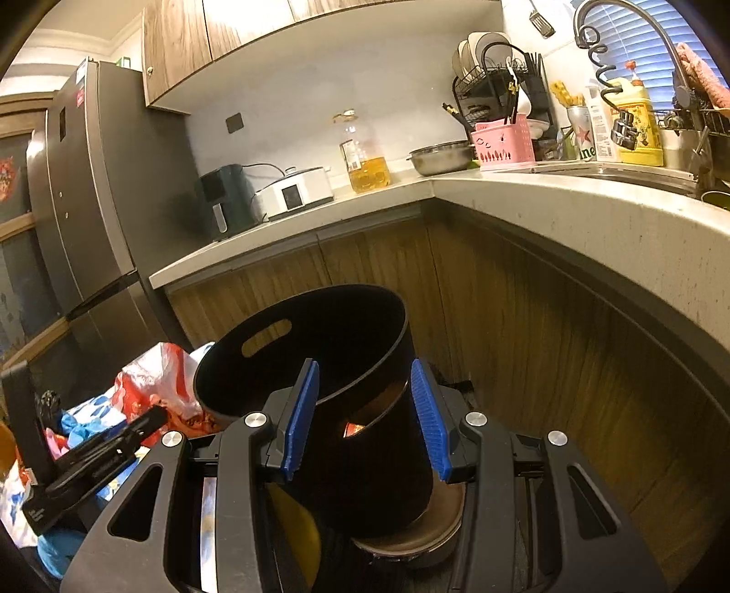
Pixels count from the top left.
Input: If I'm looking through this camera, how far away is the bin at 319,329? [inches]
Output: 14.9in
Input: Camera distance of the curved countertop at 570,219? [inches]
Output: 6.4in
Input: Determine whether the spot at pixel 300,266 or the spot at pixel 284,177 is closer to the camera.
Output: the spot at pixel 300,266
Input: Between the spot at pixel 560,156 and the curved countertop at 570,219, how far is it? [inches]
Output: 33.3in
